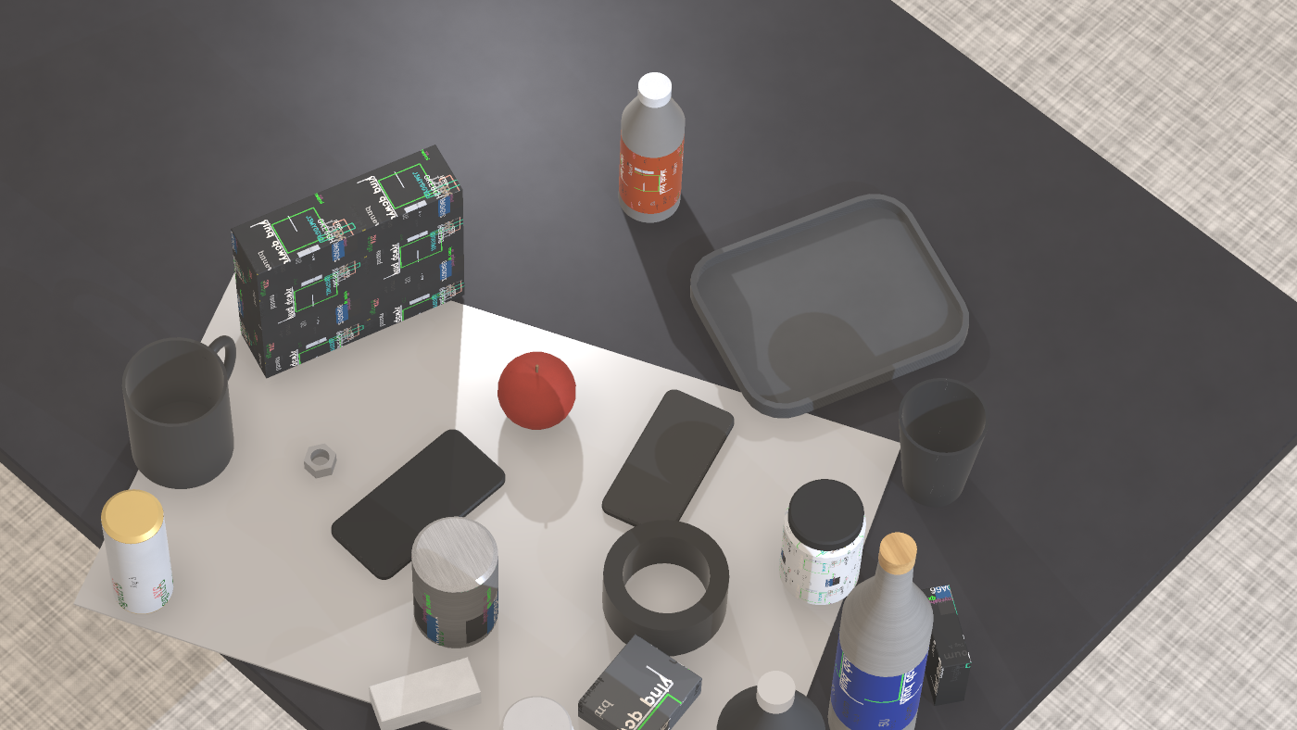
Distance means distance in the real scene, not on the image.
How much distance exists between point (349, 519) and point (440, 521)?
14.4 centimetres

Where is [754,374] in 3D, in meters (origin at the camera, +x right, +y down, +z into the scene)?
(0.096, 0.009, 3.899)

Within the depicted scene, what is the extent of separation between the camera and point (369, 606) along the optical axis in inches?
148.29

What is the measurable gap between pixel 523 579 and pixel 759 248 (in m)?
0.409

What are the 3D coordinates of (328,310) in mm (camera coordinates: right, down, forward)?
(-286, -48, 3844)

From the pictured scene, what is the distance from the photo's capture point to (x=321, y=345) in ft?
12.749

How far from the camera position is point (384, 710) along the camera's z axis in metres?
3.687

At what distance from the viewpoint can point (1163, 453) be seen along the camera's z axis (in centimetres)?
387.4

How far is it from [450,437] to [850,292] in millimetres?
398

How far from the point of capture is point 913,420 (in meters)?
3.807

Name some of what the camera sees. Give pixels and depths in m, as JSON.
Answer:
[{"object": "phone", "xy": [668, 460], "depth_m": 3.843}, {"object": "box", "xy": [640, 690], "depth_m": 3.697}]

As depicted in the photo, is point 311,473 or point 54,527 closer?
point 311,473

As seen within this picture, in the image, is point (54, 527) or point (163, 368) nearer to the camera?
point (163, 368)

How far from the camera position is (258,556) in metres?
3.790

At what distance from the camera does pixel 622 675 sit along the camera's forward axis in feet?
12.152

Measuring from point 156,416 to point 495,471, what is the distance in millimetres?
310

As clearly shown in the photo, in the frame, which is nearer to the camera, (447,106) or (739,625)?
(739,625)

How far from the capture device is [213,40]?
4.085m
